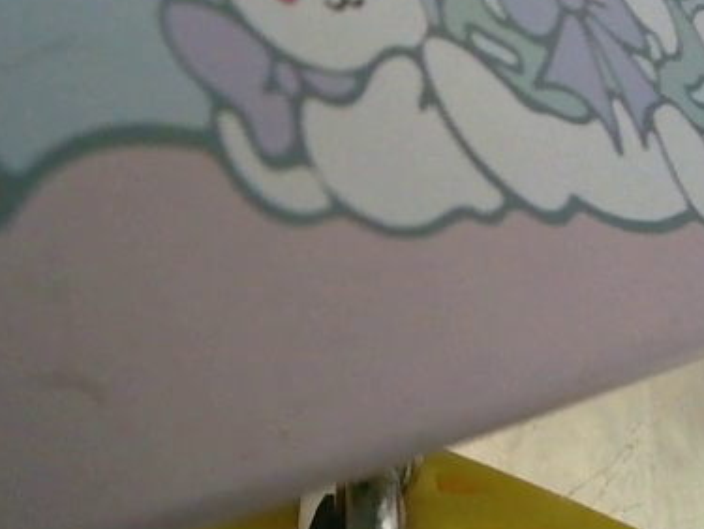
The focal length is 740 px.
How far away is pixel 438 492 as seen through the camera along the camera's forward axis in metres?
0.080

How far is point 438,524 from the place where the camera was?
2.86 inches

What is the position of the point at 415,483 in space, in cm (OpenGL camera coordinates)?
(0.7, -2.3, -8.0)

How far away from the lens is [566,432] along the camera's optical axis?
0.158m

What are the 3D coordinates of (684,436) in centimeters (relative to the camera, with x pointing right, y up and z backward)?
(8.4, -4.3, -18.9)

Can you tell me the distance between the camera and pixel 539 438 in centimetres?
15.2

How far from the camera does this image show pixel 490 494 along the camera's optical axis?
0.080 meters

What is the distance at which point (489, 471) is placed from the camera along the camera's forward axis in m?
0.084

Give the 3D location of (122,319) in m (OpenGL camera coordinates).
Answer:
(-0.010, -0.002, -0.031)

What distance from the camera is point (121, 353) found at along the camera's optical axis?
0.031 metres

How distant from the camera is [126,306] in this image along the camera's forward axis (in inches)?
1.22

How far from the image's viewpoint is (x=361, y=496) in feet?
0.214
